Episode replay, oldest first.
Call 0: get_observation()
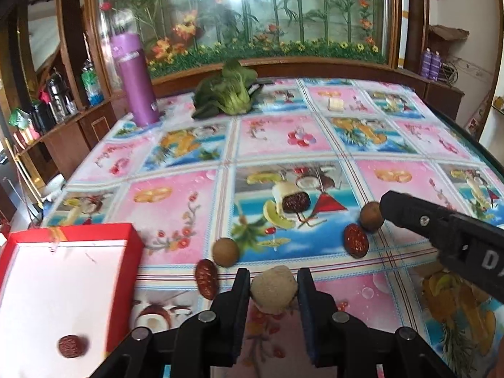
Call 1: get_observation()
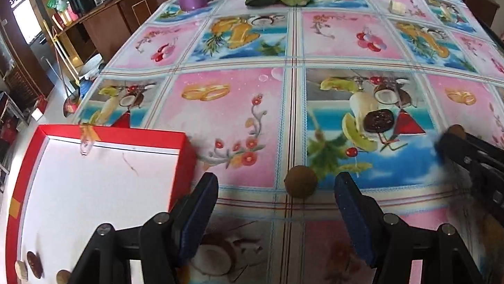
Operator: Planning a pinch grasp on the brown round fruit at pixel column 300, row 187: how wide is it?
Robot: About 2.1 centimetres.
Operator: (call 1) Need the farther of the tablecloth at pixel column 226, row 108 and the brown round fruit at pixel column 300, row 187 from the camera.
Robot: I think the tablecloth.
